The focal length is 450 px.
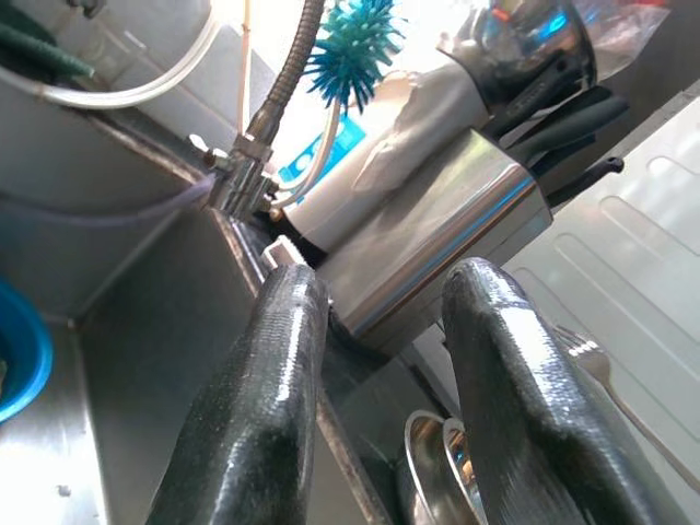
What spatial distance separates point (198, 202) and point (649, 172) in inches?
23.82

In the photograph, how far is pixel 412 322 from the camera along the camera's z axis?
0.44 m

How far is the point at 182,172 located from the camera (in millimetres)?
419

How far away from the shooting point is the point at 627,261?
1.962ft

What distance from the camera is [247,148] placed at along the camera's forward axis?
274 mm

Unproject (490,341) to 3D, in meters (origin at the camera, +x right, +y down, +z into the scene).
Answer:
(0.022, 0.013, 0.070)

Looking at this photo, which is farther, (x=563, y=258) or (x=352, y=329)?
(x=563, y=258)

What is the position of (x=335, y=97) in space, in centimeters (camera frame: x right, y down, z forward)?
(-1.4, -11.6, 31.1)

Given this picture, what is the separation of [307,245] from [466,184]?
173 mm

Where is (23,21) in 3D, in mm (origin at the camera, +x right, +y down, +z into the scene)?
(-231, -167, 303)

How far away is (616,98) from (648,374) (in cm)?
36.8

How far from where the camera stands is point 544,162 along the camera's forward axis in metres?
0.43

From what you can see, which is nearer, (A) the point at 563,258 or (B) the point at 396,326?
(B) the point at 396,326

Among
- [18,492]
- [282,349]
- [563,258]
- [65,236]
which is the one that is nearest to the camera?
[282,349]

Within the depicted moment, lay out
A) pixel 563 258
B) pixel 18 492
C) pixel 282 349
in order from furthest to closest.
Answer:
pixel 563 258
pixel 18 492
pixel 282 349

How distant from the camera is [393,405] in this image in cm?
38.9

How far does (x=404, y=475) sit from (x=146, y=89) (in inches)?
14.21

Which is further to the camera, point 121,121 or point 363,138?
point 363,138

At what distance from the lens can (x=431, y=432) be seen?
30.9 cm

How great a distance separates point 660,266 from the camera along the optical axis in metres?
0.58

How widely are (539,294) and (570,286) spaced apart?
43 mm

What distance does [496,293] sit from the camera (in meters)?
0.08

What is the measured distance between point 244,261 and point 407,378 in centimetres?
22.6
